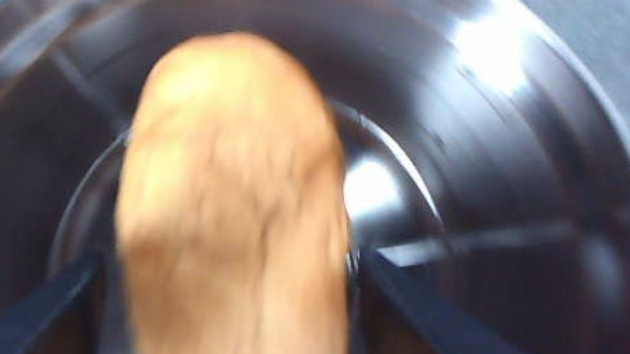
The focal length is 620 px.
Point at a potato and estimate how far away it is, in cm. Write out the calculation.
Position in the image: (235, 229)
Opposite edges: (118, 243), (348, 243)
Span in pixels = 348 - 118 = 230 px
Physical span ~ 4.8 cm
Depth = focal length * physical span / span in pixels = 620 * 4.8 / 230 = 12.9 cm
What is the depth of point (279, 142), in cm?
12.8
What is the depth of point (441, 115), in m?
0.15
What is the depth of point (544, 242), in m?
0.14
